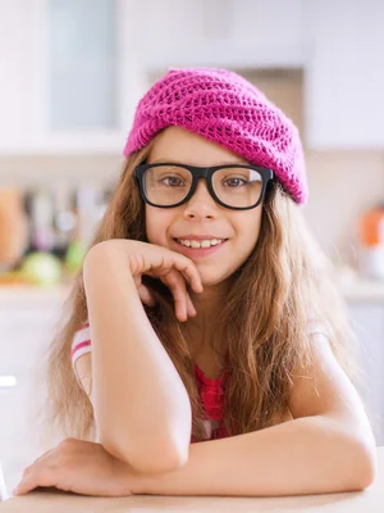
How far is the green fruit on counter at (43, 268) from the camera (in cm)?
239.6
